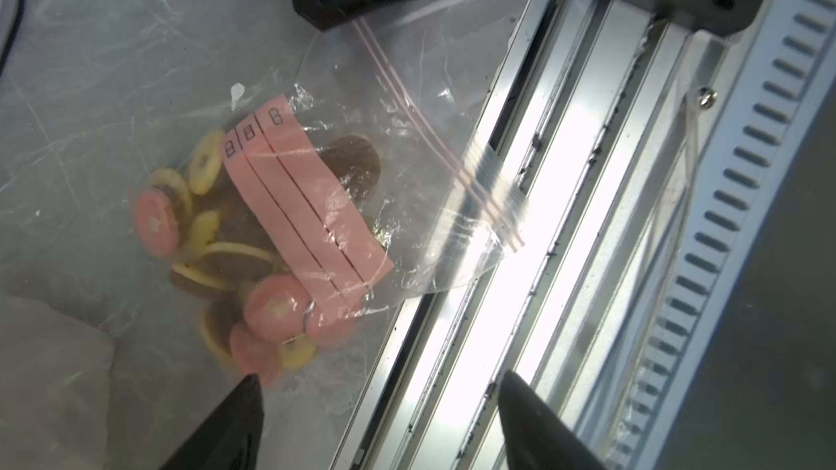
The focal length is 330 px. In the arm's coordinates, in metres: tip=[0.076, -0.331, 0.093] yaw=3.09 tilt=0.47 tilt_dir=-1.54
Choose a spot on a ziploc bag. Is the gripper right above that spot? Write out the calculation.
Ziploc bag: pixel (315, 201)
Going straight down, the gripper lands at: (389, 307)
Gap right in the image ≈ -0.030 m
Gap up in the image ≈ 0.053 m
Image right, in the arm's axes = (cos(yaw), sin(yaw)) = (cos(3.09), sin(3.09)) = (-0.999, 0.052)
Image up, in the arm's axes = (-sin(yaw), cos(yaw)) = (-0.052, -0.999)
Move = gap right × image right + gap up × image up = -0.030 × (-0.999, 0.052) + 0.053 × (-0.052, -0.999) = (0.027, -0.055) m
Goal = tip + move = (0.076, -0.331) + (0.027, -0.055) = (0.103, -0.386) m
Length of the move = √(0.027² + (-0.055)²) = 0.061 m
Lined up (within 0.02 m)? 0.061 ≥ 0.02, so no
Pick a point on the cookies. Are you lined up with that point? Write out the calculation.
Cookies: pixel (207, 243)
Going straight down, the gripper lands at: (389, 307)
Gap right in the image ≈ -0.079 m
Gap up in the image ≈ 0.036 m
Image right, in the arm's axes = (cos(yaw), sin(yaw)) = (cos(3.09), sin(3.09)) = (-0.999, 0.052)
Image up, in the arm's axes = (-sin(yaw), cos(yaw)) = (-0.052, -0.999)
Move = gap right × image right + gap up × image up = -0.079 × (-0.999, 0.052) + 0.036 × (-0.052, -0.999) = (0.077, -0.040) m
Goal = tip + move = (0.076, -0.331) + (0.077, -0.040) = (0.153, -0.371) m
Length of the move = √(0.077² + (-0.040)²) = 0.087 m
Lined up (within 0.02 m)? 0.087 ≥ 0.02, so no
